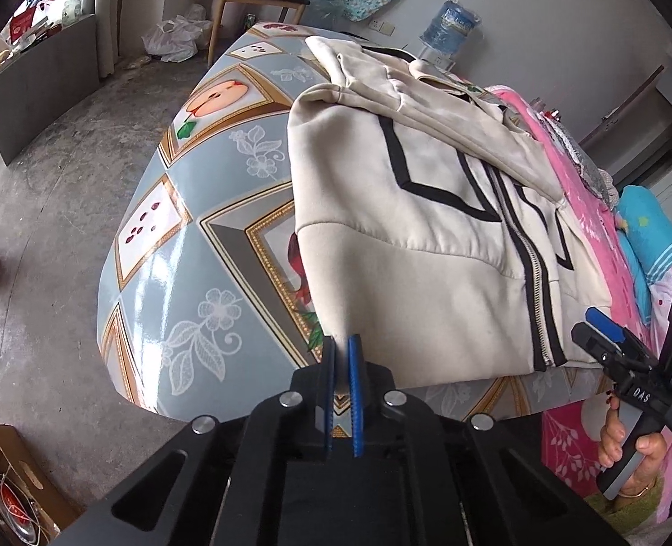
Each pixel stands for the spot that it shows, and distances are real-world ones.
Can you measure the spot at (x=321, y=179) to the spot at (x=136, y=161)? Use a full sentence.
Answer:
The actual distance between the spot at (x=321, y=179) and the spot at (x=136, y=161) is close to 814 mm.
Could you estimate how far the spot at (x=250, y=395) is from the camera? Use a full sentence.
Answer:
The z-distance from the camera to the spot at (x=250, y=395) is 122 mm.
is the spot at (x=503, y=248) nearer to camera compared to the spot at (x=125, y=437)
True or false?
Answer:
True
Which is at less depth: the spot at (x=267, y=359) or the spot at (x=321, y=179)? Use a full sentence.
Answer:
Between the spot at (x=267, y=359) and the spot at (x=321, y=179), the one closer to the camera is the spot at (x=267, y=359).
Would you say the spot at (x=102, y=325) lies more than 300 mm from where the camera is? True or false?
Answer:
False
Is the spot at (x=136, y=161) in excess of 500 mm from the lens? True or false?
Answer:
True
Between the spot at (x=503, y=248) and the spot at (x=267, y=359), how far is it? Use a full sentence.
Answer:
The Euclidean distance from the spot at (x=267, y=359) to the spot at (x=503, y=248) measures 208 mm.
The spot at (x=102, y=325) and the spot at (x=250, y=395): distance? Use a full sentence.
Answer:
Measured point to point, the spot at (x=102, y=325) and the spot at (x=250, y=395) are 121 mm apart.
